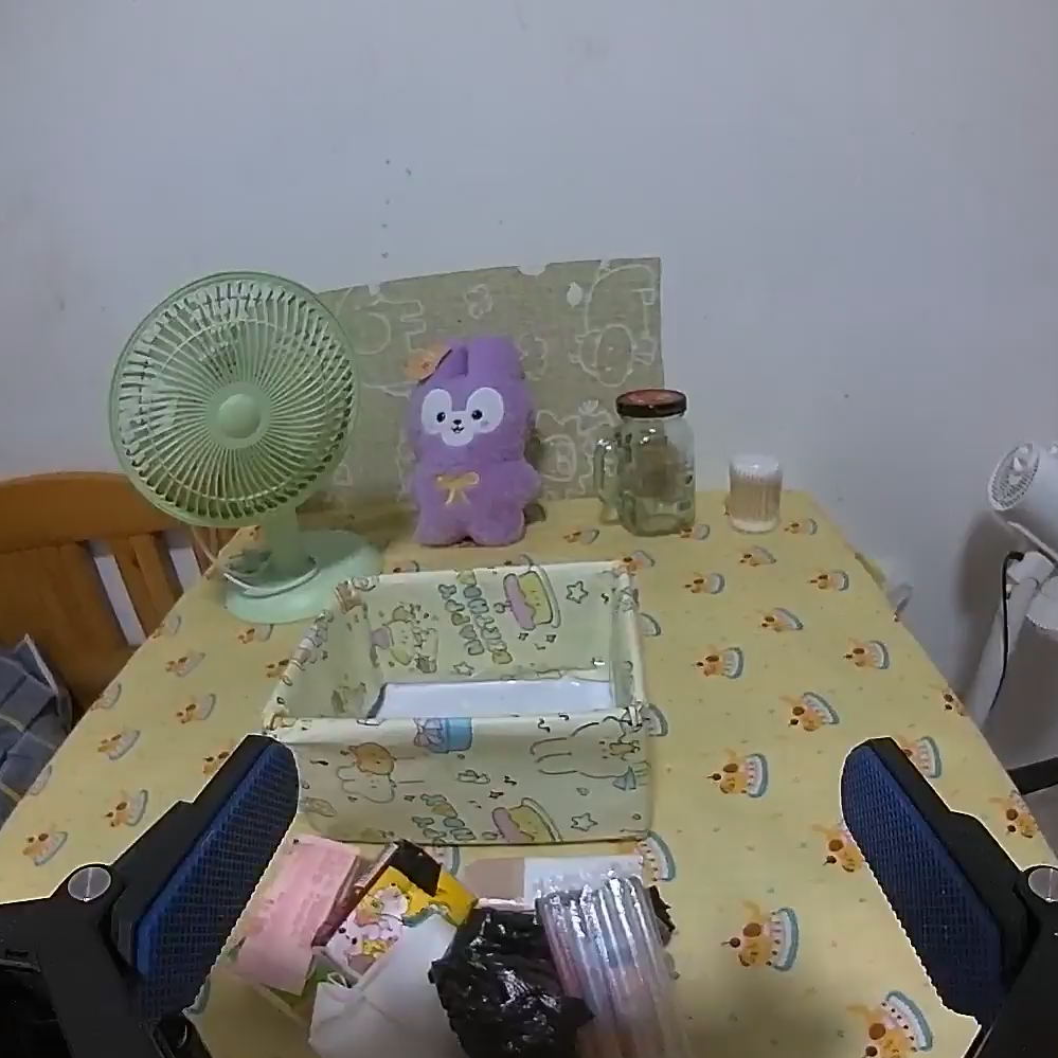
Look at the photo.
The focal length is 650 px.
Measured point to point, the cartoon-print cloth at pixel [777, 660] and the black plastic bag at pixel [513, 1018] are 0.336 meters apart.
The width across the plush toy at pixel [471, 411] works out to 0.123 meters.
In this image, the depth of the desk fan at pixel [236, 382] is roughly 0.448 meters.
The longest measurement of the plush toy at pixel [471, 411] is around 0.226 meters.
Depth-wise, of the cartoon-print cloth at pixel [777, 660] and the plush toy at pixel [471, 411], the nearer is the cartoon-print cloth.
